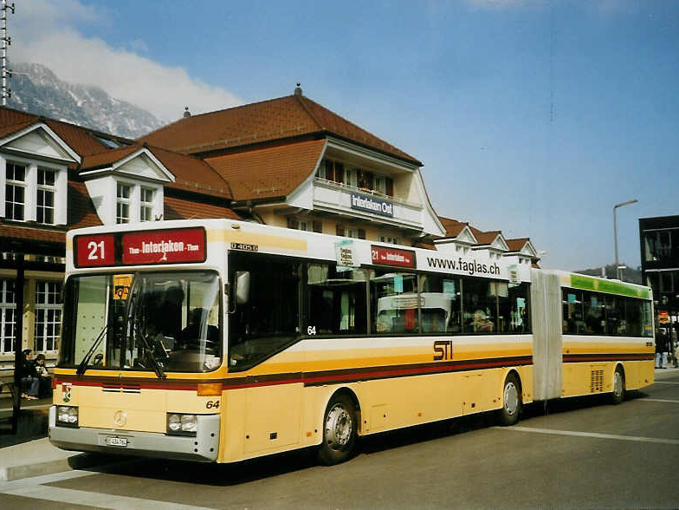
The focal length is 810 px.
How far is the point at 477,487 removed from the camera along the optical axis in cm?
810

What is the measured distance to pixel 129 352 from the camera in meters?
8.53

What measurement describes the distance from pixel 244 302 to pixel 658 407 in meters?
11.9

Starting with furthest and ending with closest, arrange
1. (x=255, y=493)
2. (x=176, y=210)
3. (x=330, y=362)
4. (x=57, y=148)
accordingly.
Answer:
(x=176, y=210), (x=57, y=148), (x=330, y=362), (x=255, y=493)

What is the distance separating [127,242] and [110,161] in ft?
39.8

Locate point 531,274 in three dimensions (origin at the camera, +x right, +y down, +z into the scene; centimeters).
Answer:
(364, 37, 1523)

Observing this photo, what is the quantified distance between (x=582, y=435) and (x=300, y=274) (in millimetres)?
5508

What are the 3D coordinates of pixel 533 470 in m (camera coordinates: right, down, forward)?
(2.19, 2.43, 9.06)

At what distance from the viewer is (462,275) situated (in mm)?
13087

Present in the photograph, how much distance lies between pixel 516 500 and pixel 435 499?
0.76m

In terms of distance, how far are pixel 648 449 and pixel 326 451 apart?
14.4 ft

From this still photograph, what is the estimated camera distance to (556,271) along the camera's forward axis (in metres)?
15.8

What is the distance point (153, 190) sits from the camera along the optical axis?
2197cm

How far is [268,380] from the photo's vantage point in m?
8.82

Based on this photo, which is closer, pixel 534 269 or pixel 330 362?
pixel 330 362

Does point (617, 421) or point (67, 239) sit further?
point (617, 421)

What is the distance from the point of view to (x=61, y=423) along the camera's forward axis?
8.89 m

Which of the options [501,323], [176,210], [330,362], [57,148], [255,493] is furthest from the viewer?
[176,210]

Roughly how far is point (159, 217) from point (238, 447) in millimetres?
14258

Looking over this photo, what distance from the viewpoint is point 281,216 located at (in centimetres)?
2447

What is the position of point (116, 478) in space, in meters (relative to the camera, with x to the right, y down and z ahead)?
(-2.48, 2.48, 8.99)

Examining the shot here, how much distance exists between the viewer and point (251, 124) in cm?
2502
